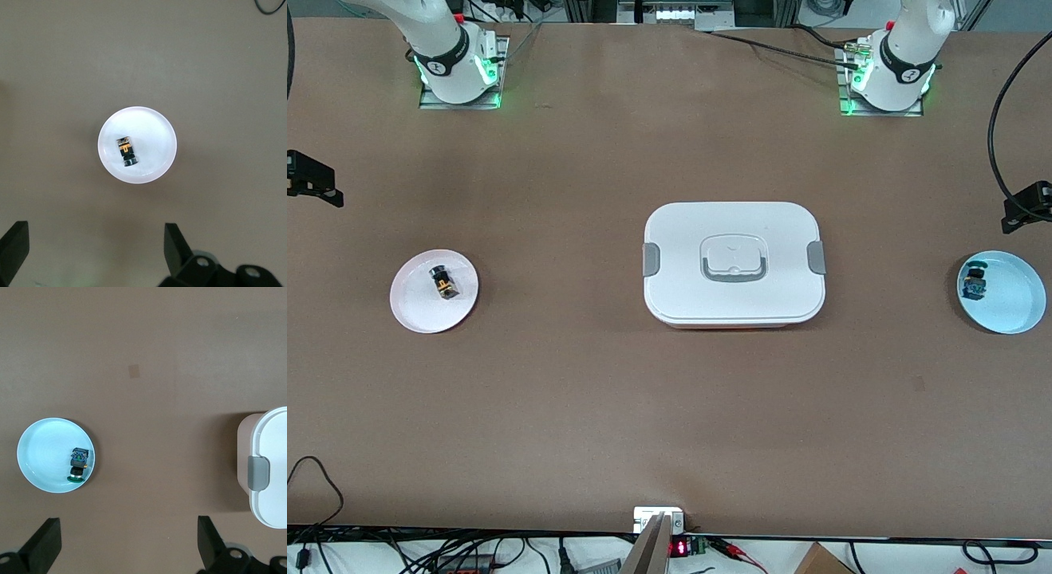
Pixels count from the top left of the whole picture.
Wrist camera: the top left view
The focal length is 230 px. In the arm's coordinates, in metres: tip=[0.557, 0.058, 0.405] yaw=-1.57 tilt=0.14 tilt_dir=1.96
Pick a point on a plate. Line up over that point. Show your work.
Plate: at (157, 129)
Going straight down, the gripper lands at: (128, 142)
Error right in the picture ≈ 0.068 m
Error up in the picture ≈ 0.029 m
Picture right, in the arm's axes = (cos(yaw), sin(yaw)) = (cos(-1.57), sin(-1.57)) = (0.001, -1.000)
Picture up, in the arm's axes = (-sin(yaw), cos(yaw)) = (1.000, 0.001)
Move = error right × picture right + error up × picture up = 0.068 × (0.001, -1.000) + 0.029 × (1.000, 0.001) = (0.029, -0.068) m
Goal = tip + move = (0.557, 0.058) + (0.029, -0.068) = (0.586, -0.010) m
Distance to move = √(0.029² + (-0.068)²) = 0.074 m
Already lined up (within 0.02 m)? 0.074 ≥ 0.02, so no
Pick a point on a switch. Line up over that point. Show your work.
Switch: at (127, 150)
Going straight down, the gripper lands at: (128, 142)
Error right in the picture ≈ -0.001 m
Error up in the picture ≈ -0.020 m
Picture right, in the arm's axes = (cos(yaw), sin(yaw)) = (cos(-1.57), sin(-1.57)) = (0.001, -1.000)
Picture up, in the arm's axes = (-sin(yaw), cos(yaw)) = (1.000, 0.001)
Move = error right × picture right + error up × picture up = -0.001 × (0.001, -1.000) + (-0.020) × (1.000, 0.001) = (-0.020, 0.001) m
Goal = tip + move = (0.557, 0.058) + (-0.020, 0.001) = (0.537, 0.059) m
Distance to move = √((-0.020)² + 0.001²) = 0.02002 m
Already lined up (within 0.02 m)? 0.02002 ≥ 0.02, so no
